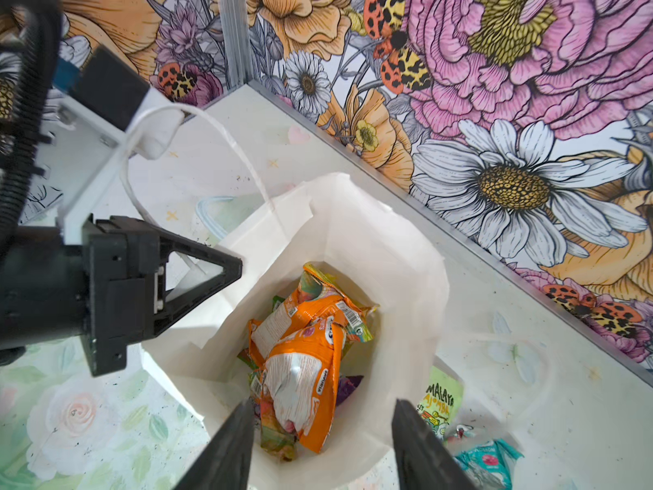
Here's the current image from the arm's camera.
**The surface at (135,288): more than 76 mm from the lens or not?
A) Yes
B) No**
A) Yes

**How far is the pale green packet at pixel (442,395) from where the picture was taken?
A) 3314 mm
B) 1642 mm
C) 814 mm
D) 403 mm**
D) 403 mm

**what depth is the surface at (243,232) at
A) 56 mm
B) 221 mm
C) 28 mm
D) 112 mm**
B) 221 mm

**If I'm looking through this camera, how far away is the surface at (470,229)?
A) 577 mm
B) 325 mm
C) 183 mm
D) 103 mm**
A) 577 mm

